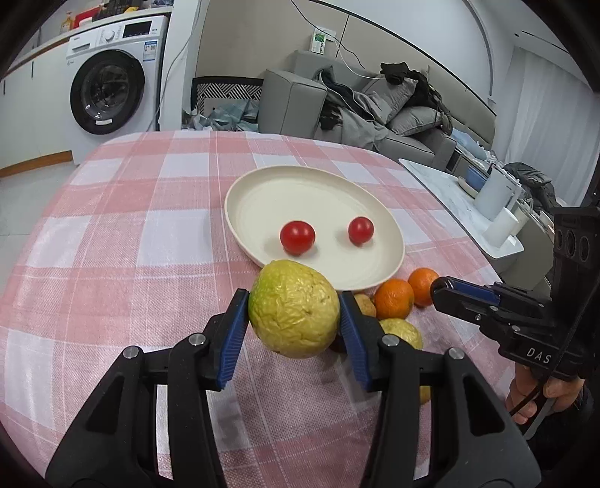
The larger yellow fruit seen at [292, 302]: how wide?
0.045 meters
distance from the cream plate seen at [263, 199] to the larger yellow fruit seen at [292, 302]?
0.185 meters
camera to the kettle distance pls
0.722 meters
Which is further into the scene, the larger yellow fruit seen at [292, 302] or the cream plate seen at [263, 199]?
The cream plate
